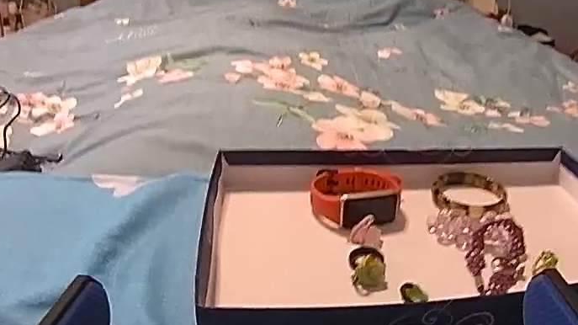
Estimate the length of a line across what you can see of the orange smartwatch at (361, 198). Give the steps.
True size: about 6.2 cm
Edge pixels: (310, 198), (400, 198)
Size in the image = 400 - 310 = 90 px
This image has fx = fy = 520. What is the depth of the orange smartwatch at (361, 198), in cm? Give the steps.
Distance from the camera = focal length * true size / size in the image = 520 * 6.2 / 90 = 35.8 cm
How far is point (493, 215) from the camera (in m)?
0.349
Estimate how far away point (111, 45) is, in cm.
110.4
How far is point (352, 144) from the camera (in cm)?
63.5
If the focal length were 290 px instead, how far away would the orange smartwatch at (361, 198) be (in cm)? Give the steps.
Distance from the camera = focal length * true size / size in the image = 290 * 6.2 / 90 = 20.0 cm
